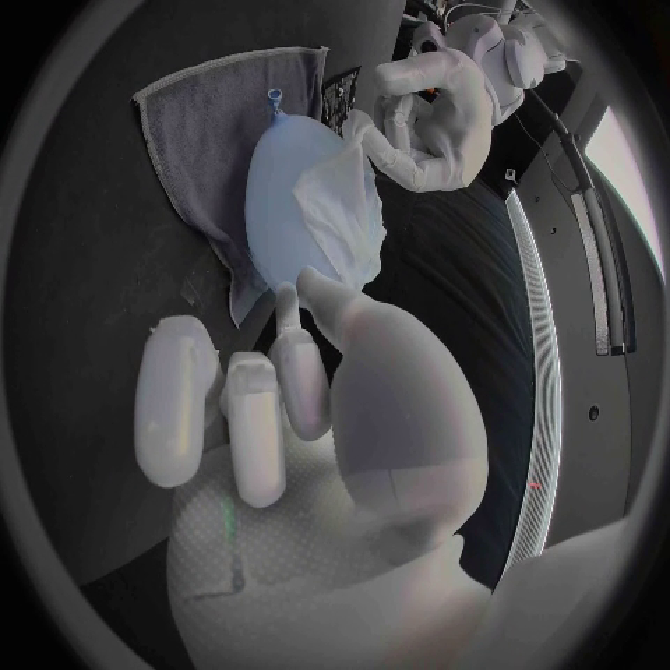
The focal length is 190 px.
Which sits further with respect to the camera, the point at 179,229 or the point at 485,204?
the point at 485,204

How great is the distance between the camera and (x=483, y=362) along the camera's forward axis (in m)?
0.87

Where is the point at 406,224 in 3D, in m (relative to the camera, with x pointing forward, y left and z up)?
(1.044, -0.481, 0.556)

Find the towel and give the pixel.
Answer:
(210, 113)

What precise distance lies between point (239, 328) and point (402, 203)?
4.050 feet

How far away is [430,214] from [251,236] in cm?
136.6

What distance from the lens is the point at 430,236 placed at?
41.36 inches

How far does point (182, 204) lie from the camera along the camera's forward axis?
0.405 feet

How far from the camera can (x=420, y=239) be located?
1027 mm

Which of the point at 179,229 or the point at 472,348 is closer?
the point at 179,229

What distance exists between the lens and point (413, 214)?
3.554ft

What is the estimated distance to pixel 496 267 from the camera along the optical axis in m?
1.12

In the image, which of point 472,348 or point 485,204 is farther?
point 485,204

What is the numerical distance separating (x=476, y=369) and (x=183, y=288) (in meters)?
1.21

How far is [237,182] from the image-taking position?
17.8cm

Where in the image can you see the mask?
(345, 210)

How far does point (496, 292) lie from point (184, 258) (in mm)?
1638

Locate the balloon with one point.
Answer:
(282, 196)

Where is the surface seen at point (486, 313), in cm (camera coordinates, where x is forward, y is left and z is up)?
(96.8, -101.4, 11.3)

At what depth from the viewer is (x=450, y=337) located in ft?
2.86
